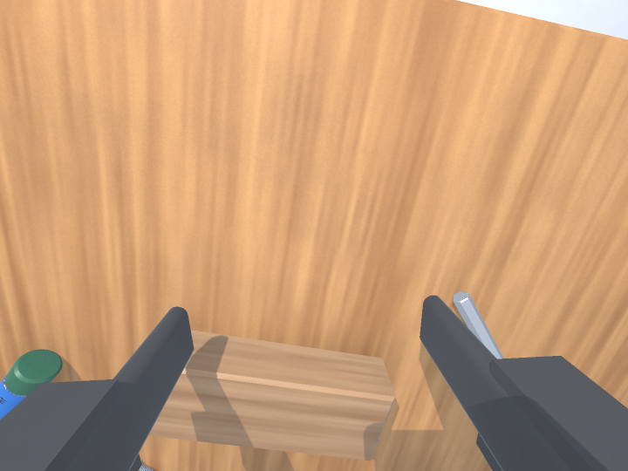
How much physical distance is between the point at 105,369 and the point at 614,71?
24.4 centimetres

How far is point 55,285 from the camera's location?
0.396ft

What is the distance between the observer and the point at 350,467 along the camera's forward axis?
0.16 m

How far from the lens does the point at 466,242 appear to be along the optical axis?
119 millimetres

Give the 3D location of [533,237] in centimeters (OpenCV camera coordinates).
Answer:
(9.3, 0.1, 11.9)

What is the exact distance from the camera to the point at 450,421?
0.15m

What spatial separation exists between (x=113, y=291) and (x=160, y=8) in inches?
4.31

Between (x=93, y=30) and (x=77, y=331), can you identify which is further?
(x=77, y=331)

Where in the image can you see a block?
(278,398)

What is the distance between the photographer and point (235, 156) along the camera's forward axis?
10.5 centimetres

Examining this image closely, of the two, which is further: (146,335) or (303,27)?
(146,335)

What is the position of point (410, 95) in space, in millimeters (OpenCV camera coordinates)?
(34, -50, 100)

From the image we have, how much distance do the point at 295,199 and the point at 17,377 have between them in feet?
0.45

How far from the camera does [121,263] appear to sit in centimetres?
11.8

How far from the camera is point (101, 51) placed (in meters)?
0.09

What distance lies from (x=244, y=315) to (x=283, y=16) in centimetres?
11.6

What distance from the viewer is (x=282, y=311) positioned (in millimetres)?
128

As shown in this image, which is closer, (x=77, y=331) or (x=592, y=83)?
(x=592, y=83)
